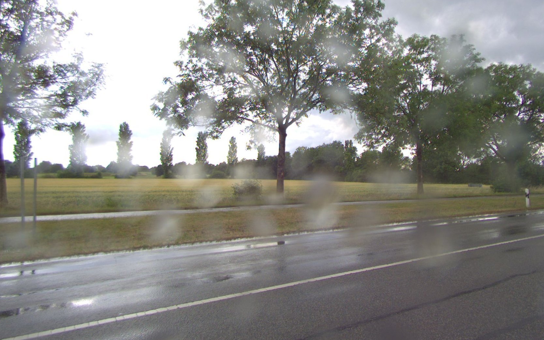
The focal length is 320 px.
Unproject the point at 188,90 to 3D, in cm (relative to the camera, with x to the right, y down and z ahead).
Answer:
(-389, -357, 1484)

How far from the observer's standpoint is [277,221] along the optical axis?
35.4 feet

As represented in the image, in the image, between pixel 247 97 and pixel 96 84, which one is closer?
pixel 96 84

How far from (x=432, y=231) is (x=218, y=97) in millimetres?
12237

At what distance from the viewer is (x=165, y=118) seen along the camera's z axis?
15.4 meters

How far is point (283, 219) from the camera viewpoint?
36.6 ft

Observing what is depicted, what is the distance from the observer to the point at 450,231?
27.3 feet

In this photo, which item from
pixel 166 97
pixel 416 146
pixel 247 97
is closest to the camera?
pixel 166 97

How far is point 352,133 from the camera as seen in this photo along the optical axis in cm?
2733

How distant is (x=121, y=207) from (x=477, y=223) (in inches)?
542

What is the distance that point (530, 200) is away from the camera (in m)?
18.7

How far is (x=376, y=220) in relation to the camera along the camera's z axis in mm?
10275

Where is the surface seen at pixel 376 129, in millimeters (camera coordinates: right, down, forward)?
(8893, -3274, 27126)

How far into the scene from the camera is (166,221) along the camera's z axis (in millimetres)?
10305

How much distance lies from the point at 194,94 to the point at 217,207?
4.76 metres

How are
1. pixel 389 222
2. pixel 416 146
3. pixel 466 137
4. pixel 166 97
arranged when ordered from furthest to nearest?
pixel 416 146, pixel 466 137, pixel 166 97, pixel 389 222

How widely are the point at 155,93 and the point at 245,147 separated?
9038 mm

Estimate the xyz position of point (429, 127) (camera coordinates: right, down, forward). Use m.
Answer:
(10.77, -2.76, 21.78)

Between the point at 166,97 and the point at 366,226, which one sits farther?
the point at 166,97

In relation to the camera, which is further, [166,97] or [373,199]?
[373,199]

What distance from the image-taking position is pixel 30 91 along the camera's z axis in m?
14.0

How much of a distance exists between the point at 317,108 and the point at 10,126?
686 inches

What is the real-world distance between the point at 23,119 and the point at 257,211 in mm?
11462
